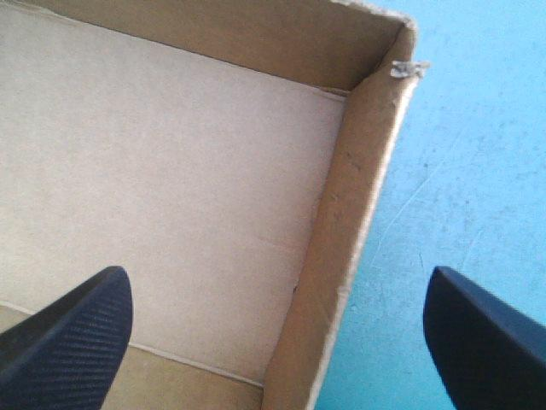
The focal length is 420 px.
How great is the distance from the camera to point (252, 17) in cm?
17.1

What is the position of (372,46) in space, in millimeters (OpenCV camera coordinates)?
(39, -54, 165)

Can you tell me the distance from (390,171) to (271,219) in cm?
7.4

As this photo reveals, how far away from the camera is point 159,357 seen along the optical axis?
0.252m

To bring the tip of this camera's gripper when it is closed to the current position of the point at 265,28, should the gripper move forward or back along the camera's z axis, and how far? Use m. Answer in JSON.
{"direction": "forward", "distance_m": 0.056}

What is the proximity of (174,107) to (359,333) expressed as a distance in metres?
0.171

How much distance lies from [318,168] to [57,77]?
161 mm

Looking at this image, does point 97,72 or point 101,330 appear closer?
point 101,330

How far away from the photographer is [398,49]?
0.150 m

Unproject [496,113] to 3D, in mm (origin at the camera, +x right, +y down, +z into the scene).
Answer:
(125, -40, 239)

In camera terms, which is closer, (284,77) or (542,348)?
(542,348)

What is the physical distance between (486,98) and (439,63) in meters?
0.033

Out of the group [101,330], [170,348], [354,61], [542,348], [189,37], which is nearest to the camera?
[542,348]

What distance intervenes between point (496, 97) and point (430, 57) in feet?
0.141

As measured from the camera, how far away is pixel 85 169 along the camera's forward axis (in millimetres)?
249

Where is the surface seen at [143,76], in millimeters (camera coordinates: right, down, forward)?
(-75, -63, 246)

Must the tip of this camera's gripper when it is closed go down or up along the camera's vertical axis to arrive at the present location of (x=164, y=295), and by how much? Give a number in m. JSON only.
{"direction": "down", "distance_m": 0.033}

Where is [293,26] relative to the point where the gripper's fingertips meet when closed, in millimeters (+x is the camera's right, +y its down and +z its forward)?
(7, -95, 45)

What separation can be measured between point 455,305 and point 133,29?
21.2cm

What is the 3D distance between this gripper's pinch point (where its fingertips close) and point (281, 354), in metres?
0.111

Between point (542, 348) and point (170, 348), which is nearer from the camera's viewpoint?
point (542, 348)

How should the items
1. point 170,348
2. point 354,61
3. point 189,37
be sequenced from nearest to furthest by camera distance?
point 354,61 < point 189,37 < point 170,348

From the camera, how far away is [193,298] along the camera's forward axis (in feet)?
0.821

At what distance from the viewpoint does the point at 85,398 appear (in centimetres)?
9.6

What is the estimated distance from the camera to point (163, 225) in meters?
0.249

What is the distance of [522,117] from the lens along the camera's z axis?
23.8 centimetres

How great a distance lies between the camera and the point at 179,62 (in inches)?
9.62
